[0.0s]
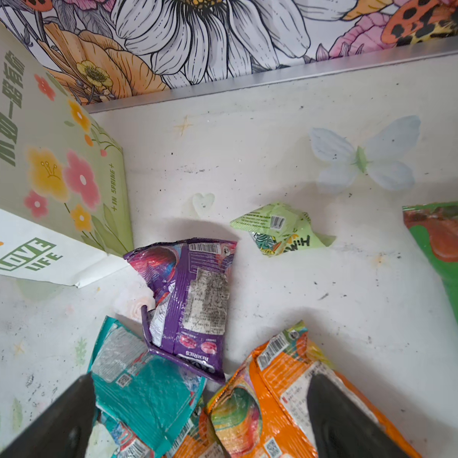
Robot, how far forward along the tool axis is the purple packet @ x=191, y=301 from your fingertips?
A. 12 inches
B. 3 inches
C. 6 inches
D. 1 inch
C
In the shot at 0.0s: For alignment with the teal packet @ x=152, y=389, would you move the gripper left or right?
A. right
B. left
B
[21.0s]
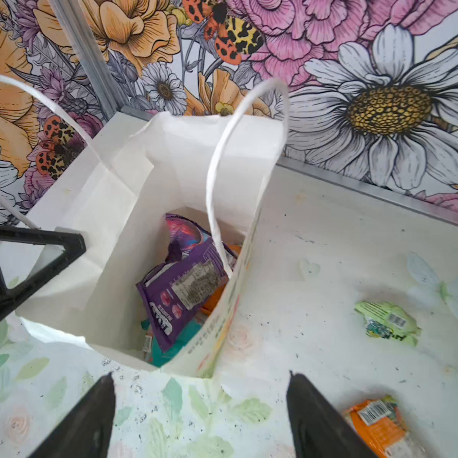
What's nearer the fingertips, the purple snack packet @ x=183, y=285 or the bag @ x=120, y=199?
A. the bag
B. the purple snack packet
A
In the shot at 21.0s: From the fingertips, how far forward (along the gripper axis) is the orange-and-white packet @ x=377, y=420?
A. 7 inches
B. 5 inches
B
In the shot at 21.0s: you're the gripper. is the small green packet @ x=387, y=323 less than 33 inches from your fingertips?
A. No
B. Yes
B
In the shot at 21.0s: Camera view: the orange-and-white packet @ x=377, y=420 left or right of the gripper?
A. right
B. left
A
